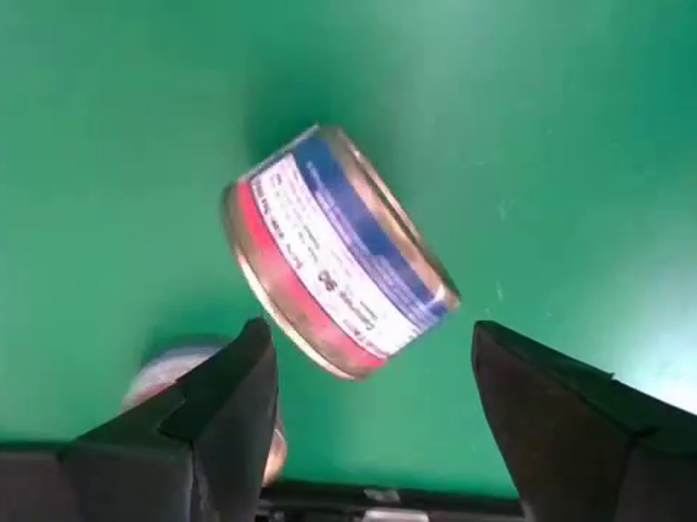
Q1. How much farther into the scene does the point at 302,367 lie than the point at 625,432? (Unit: mm)
A1. 202 millimetres

Q2. Is the tilted can @ 339,250 nearer the camera than the point at 421,195, or is it the reverse?
A2. The tilted can @ 339,250

Q3. The point at 461,79 or the point at 620,461, farther from camera?
A3. The point at 461,79

Q4. Let me know the depth of the point at 186,170. (Unit: mm)
A4. 185 millimetres

Q5. At what distance from the camera does the point at 180,73 appear? (Unit: mm)
A5. 163 millimetres

Q6. Please estimate how far the point at 180,73 lies from the tilted can @ 339,250. (Unit: mm)
A6. 96 millimetres

